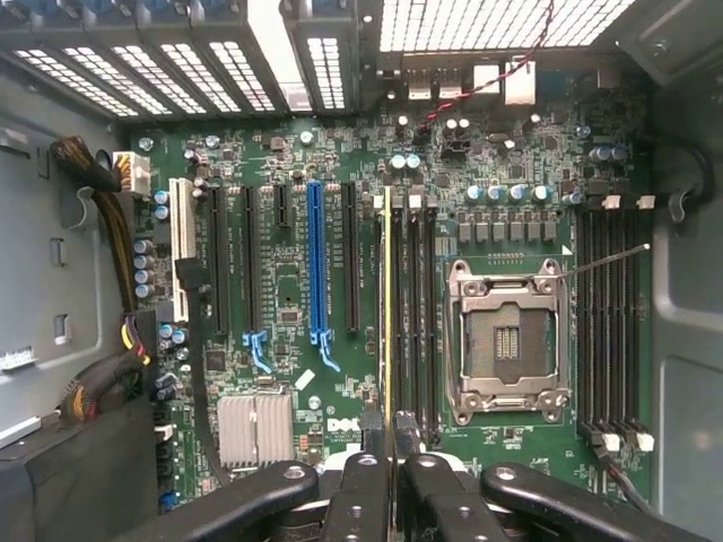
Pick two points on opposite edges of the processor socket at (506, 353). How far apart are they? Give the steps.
Actual size: about 8.4 cm
Edges: (506, 276), (507, 412)
Apparent size = sqrt((507 - 506)^2 + (412 - 276)^2) = 136 px
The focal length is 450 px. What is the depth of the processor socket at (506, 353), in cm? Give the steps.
Depth = focal length * actual size / apparent size = 450 * 8.4 / 136 = 27.8 cm
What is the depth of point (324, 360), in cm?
26.4
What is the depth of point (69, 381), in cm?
22.5
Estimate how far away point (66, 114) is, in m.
0.228
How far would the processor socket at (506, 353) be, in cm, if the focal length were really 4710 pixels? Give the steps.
Depth = focal length * actual size / apparent size = 4710 * 8.4 / 136 = 290.9 cm
